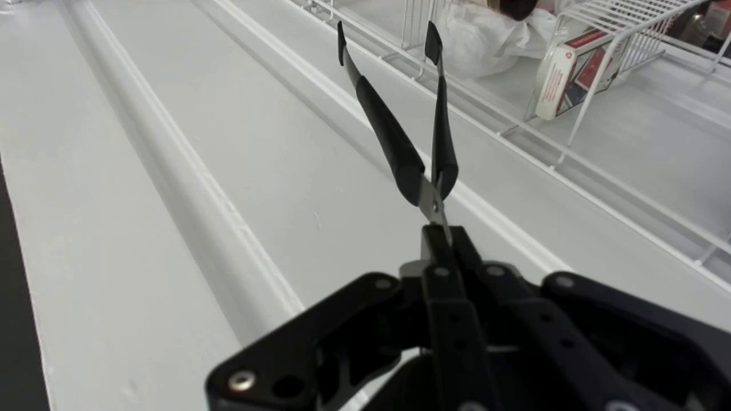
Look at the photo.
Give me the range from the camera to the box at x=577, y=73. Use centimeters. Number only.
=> 34.6
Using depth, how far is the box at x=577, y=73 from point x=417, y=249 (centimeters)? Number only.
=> 19.7
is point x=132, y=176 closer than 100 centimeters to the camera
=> Yes
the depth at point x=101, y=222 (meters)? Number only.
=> 0.350
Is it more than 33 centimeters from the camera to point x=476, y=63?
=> Yes
